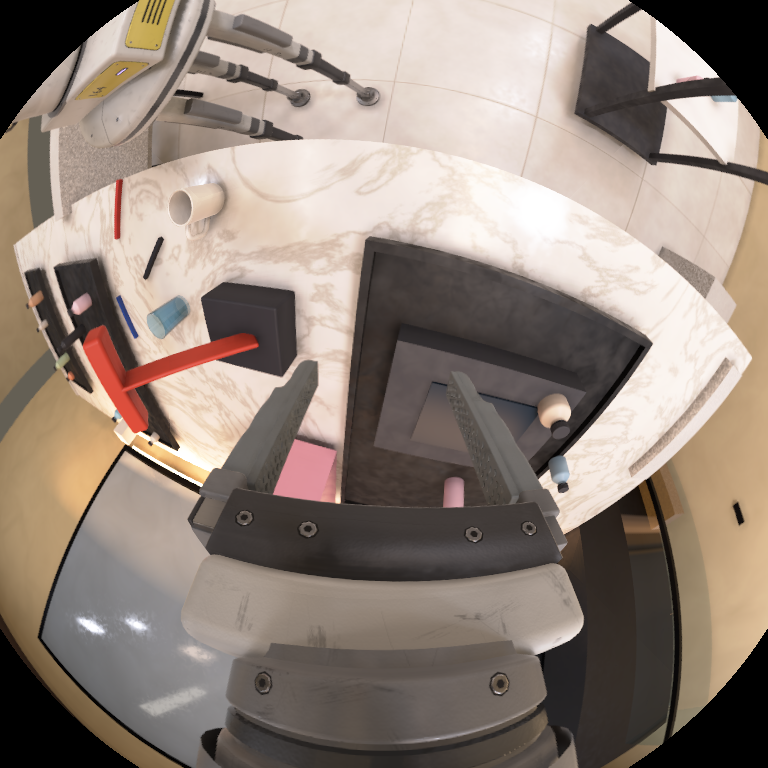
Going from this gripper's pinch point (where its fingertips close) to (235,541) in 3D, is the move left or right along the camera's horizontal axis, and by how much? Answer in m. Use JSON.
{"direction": "left", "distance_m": 0.031}

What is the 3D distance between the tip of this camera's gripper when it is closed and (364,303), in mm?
278

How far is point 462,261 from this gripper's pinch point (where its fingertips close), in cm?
26.6

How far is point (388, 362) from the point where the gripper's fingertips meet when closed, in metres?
0.339

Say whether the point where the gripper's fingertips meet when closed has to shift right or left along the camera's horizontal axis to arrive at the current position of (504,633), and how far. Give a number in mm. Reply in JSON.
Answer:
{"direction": "right", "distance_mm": 22}

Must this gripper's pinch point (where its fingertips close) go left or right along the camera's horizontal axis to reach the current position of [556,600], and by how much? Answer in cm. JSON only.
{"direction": "right", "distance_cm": 3.5}

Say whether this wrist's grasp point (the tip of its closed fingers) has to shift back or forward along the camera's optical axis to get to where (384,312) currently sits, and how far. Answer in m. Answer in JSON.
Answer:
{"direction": "forward", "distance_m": 0.270}

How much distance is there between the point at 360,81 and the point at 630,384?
4.741ft

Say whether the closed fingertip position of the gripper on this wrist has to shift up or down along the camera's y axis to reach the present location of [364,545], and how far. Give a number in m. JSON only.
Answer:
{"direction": "down", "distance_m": 0.037}

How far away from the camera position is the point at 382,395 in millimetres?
564

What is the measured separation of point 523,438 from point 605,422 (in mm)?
310

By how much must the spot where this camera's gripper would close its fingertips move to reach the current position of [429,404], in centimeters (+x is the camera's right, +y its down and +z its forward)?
(7.9, 3.9, 30.3)

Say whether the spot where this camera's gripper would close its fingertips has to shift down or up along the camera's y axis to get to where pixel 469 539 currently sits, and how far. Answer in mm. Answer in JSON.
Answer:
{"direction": "down", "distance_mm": 38}

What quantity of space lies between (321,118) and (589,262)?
1.210 meters

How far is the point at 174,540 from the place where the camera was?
1.018 metres

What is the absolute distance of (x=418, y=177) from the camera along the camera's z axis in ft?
1.056

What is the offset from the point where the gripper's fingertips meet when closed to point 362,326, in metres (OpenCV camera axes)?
(-0.035, -0.091, 0.277)

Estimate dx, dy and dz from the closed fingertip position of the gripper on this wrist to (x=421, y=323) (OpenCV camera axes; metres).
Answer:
(0.062, -0.096, 0.272)

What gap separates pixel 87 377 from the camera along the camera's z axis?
99.9cm

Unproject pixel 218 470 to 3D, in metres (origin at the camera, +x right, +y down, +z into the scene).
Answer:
(-0.051, 0.027, 0.071)
